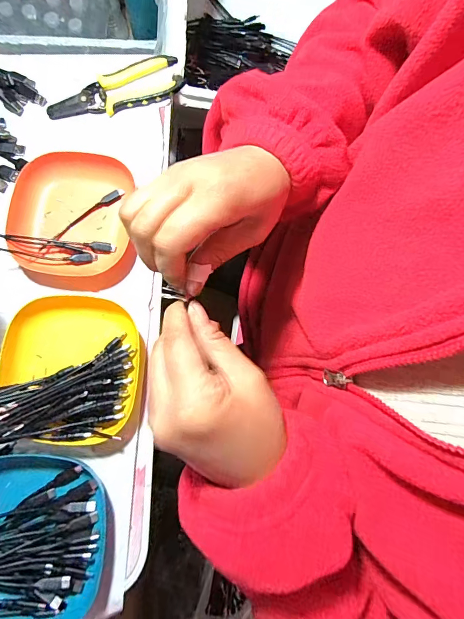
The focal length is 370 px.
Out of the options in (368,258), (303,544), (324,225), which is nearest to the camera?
(303,544)

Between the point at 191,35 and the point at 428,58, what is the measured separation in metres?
0.505

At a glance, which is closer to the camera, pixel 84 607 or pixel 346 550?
pixel 346 550

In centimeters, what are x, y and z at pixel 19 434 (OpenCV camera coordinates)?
(-20.3, 11.3, 35.3)

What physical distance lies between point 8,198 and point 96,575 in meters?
0.398

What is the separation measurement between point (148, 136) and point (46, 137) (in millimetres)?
126

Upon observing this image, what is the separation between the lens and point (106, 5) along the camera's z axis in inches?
30.28

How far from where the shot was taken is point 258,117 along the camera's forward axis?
0.791ft

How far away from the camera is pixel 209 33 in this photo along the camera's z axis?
55.4cm

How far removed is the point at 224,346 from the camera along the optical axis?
23.7 cm

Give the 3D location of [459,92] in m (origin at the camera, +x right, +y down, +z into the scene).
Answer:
(0.116, -0.113, 0.184)

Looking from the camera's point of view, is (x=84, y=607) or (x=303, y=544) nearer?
(x=303, y=544)

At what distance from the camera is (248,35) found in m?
0.553

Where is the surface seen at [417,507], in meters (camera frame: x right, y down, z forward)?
(0.094, 0.098, 0.222)

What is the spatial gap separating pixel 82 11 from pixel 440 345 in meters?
0.992

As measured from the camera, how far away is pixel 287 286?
0.371 metres

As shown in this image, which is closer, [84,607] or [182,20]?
[84,607]

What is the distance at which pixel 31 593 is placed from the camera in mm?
363

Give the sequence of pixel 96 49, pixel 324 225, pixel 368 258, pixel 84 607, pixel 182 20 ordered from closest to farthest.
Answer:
pixel 368 258
pixel 324 225
pixel 84 607
pixel 182 20
pixel 96 49

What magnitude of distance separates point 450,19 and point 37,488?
0.491 meters

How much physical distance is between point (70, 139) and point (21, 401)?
0.298 metres

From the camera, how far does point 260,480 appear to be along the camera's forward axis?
8.78 inches

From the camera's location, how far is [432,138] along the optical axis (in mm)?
202
